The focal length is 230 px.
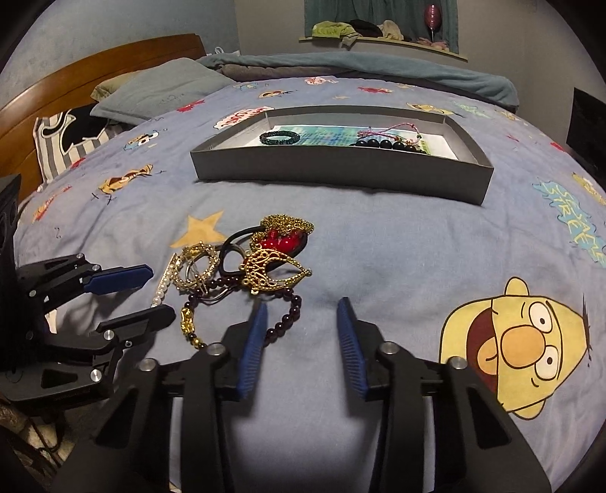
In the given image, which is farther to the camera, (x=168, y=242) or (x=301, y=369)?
(x=168, y=242)

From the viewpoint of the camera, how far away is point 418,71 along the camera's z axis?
0.771 m

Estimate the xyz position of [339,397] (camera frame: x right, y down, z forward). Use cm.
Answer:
(1.8, 6.7, 8.8)

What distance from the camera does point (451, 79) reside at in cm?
71.4

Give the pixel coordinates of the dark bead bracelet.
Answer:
(281, 322)

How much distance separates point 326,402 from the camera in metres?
0.088

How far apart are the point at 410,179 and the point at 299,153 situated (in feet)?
0.300

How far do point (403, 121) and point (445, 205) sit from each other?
20.3cm

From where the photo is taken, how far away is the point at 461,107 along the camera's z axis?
0.496m

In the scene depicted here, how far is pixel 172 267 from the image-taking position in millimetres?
155

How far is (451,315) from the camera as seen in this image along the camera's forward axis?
0.330 ft

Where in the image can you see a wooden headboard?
(95, 68)

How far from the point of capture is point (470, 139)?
177 millimetres

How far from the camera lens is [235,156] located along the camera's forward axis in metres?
0.202

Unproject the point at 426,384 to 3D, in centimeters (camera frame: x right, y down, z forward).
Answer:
(4.3, 4.7, 6.2)

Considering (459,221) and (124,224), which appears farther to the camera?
(124,224)

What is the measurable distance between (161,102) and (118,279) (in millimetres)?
857

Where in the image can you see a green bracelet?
(279, 137)

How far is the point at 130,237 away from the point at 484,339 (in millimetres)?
282

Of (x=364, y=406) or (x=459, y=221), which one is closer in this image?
(x=364, y=406)
